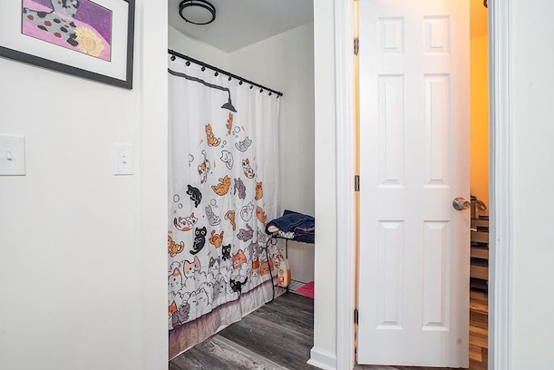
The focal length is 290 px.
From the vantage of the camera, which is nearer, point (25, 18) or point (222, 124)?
point (25, 18)

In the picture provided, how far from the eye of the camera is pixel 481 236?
2.55 metres

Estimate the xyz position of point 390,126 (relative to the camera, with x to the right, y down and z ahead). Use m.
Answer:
(0.60, -0.31, 1.52)

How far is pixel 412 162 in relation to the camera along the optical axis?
59.4 inches

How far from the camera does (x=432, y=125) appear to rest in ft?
4.90

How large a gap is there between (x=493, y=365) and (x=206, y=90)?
2.06 m

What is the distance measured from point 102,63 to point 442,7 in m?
1.61

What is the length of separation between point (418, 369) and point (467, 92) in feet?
4.83

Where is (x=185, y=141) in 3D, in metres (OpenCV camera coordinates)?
(-0.58, -0.27, 1.84)

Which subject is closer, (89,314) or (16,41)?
(16,41)

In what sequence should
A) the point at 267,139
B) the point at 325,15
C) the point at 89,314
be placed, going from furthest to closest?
the point at 267,139
the point at 325,15
the point at 89,314

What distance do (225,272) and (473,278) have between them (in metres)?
2.15

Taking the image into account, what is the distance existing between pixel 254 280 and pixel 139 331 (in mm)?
1193

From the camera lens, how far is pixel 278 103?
269cm

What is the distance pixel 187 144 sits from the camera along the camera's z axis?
72.7 inches

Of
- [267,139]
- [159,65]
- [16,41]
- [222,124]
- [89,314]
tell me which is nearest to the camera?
[16,41]

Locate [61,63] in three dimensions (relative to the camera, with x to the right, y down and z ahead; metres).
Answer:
(-0.73, -0.41, 0.98)

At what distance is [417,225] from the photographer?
4.96 ft

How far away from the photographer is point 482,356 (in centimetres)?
162

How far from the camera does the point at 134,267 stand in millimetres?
1205

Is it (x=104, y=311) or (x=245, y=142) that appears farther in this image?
(x=245, y=142)

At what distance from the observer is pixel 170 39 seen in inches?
102

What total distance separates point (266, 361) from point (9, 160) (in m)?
1.49
